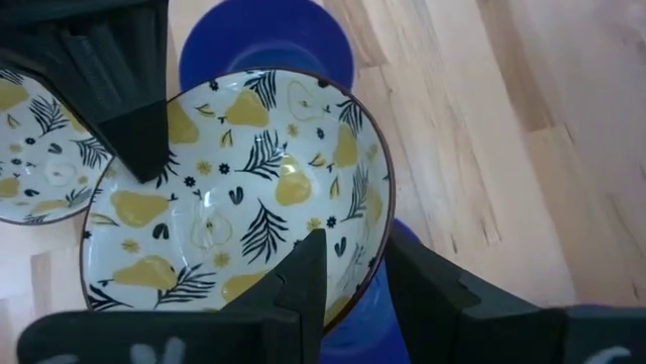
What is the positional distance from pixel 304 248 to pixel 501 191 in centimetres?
22.2

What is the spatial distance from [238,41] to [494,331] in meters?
0.263

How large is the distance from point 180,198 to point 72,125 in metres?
0.169

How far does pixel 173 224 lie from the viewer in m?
0.140

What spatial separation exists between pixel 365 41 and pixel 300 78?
0.531 feet

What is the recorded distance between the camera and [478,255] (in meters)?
0.249

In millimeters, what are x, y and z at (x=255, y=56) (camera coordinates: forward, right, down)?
(266, -55, -104)

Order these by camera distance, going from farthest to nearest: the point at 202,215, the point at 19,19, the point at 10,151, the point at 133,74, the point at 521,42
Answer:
the point at 521,42 → the point at 10,151 → the point at 202,215 → the point at 133,74 → the point at 19,19

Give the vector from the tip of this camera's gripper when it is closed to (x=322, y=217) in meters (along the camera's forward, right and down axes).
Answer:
(0.033, -0.011, -0.004)

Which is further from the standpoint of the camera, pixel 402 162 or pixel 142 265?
pixel 402 162

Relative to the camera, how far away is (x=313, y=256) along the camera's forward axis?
8.3cm

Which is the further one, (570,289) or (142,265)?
(570,289)

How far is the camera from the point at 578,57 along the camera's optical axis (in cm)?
27.6

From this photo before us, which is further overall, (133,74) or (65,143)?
(65,143)

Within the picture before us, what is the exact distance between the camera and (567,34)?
27.8 cm

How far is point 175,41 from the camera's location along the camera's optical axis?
270 millimetres

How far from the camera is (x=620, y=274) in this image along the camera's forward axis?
248 mm

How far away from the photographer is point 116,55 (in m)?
0.118

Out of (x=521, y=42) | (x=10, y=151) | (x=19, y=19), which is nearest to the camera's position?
(x=19, y=19)

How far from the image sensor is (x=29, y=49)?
10.6 centimetres

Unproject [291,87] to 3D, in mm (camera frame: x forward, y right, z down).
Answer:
(139, -14, -41)

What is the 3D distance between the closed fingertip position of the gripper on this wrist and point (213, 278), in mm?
66

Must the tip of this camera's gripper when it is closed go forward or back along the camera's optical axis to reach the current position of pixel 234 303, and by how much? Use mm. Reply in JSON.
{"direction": "back", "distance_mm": 48}

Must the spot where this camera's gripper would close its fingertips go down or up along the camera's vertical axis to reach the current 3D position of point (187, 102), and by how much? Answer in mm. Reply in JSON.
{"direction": "up", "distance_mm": 52}

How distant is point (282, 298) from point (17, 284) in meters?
0.284

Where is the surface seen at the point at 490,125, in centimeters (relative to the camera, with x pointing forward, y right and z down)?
(26.5, 13.5, -4.7)

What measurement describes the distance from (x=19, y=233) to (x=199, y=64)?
18.6cm
